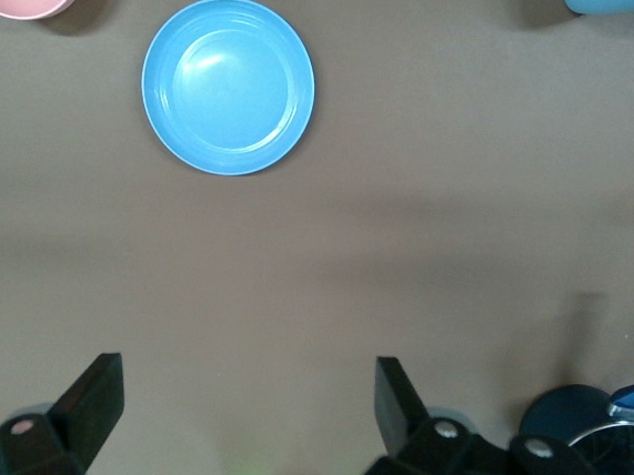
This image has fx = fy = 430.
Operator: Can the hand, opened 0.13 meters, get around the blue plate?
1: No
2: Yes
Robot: 1
